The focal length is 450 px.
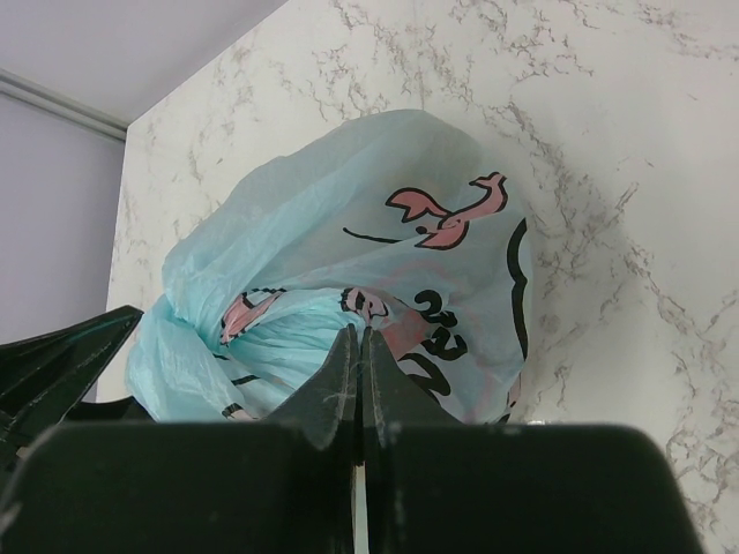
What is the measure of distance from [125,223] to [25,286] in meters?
0.170

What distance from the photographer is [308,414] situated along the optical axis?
81mm

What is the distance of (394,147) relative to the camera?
0.230m

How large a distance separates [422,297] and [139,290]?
57.1cm

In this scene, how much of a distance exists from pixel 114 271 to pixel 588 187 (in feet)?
2.247

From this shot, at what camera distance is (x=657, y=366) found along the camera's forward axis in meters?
0.246

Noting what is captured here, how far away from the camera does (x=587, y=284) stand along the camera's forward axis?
276mm

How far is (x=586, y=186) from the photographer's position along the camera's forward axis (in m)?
0.287

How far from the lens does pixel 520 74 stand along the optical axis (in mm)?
331

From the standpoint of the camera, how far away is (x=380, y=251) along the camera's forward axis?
0.198 m

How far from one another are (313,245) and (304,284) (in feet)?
0.078

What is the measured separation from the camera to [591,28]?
0.303 metres

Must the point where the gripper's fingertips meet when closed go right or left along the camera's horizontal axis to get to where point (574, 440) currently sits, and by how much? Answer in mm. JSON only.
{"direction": "right", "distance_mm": 17}

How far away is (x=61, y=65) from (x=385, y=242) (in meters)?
0.708

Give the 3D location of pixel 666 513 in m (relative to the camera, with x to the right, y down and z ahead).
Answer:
(0.020, 0.016, 0.030)

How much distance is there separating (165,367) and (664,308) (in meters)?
0.258

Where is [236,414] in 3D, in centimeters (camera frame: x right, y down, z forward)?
(-4.9, 5.2, 17.0)

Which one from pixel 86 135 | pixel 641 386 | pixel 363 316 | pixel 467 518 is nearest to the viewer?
pixel 467 518

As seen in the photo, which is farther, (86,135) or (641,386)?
(86,135)

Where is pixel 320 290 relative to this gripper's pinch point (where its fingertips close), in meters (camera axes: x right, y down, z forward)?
(-0.016, -0.016, 0.028)

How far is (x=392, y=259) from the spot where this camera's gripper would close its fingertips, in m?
0.054

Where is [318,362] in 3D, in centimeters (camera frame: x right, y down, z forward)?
(-1.9, 3.2, 17.3)

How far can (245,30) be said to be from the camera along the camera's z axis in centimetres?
59.3

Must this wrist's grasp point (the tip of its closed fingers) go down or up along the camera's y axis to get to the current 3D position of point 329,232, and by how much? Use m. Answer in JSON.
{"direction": "up", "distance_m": 0.042}

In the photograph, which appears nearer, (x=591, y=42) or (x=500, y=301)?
(x=500, y=301)

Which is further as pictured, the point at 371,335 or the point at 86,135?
the point at 86,135

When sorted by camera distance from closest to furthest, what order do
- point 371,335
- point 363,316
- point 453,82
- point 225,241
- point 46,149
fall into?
point 371,335
point 363,316
point 225,241
point 453,82
point 46,149
